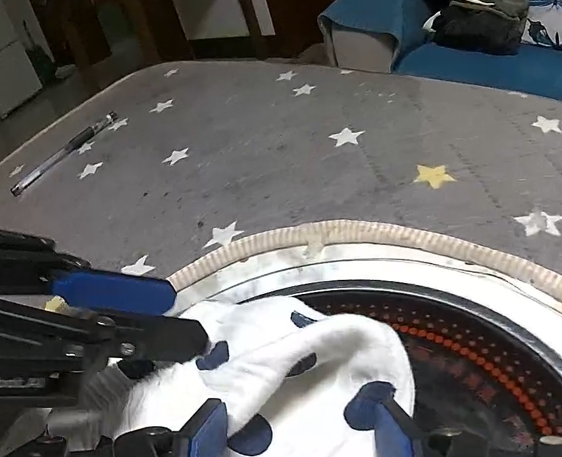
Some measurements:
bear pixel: Not in the image
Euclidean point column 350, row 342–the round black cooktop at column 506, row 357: 7.4 centimetres
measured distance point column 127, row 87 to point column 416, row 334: 55.5 centimetres
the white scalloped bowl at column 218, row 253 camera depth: No white scalloped bowl in view
